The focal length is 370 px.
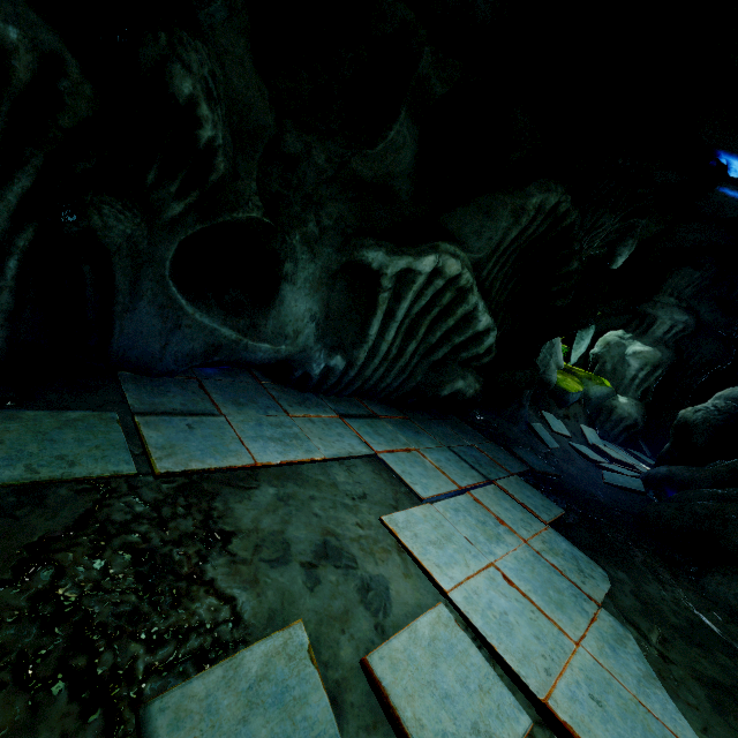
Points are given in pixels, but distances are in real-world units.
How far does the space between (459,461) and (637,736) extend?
10.1 ft

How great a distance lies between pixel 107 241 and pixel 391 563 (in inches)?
137

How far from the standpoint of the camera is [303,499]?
3137 mm

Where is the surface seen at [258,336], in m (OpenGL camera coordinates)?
(-1.24, 0.37, -4.16)

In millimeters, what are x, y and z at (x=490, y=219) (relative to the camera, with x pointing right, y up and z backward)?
(1648, 2023, -5000)

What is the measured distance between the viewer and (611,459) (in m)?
10.2

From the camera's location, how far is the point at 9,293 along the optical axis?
2.90 m

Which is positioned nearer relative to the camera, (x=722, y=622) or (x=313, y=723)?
(x=313, y=723)

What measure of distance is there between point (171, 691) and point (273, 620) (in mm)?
570

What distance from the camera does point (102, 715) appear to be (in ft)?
5.11

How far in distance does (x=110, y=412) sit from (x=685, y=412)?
36.1 ft

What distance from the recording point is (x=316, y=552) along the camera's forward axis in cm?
266

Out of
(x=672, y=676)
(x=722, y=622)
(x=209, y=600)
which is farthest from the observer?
(x=722, y=622)

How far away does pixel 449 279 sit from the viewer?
472 centimetres

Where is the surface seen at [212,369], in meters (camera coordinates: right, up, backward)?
(-1.97, -0.01, -4.64)

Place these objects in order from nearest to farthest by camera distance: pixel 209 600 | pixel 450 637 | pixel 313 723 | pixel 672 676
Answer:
pixel 313 723 → pixel 209 600 → pixel 450 637 → pixel 672 676

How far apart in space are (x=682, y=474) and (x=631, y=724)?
7.26 metres

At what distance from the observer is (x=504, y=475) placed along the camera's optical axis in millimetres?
5496

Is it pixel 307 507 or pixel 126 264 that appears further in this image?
pixel 126 264

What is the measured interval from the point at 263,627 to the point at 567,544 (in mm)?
3691

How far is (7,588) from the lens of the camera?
167 centimetres

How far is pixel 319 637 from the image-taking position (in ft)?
7.11

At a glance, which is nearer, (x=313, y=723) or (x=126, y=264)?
(x=313, y=723)
